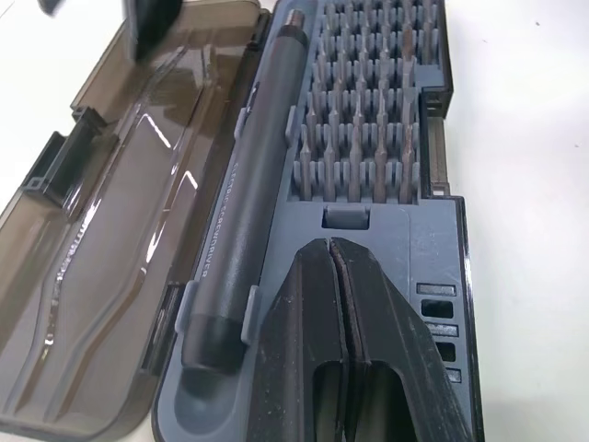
### The screwdriver handle @ (249, 203) — depth? No need to be exact.
Looks like 108 mm.

### How far does point (35, 179) lie from the point of view of this shot? No need to be exact.
I'd say 151 mm.

### Distance of point (371, 108) from the lens? No need to be exact.
127 mm.

### need distance the screwdriver handle @ (249, 203) to point (35, 179)
No need to be exact.
About 106 mm, straight-line.

### Of point (144, 256) and point (363, 347), which sits deeper in the scene?
It's point (144, 256).

### Find the depth of point (21, 314). No need to be exact.
It's about 133 mm away.

### Distance from camera: which is greater, point (362, 279) or point (312, 93)?
That's point (312, 93).

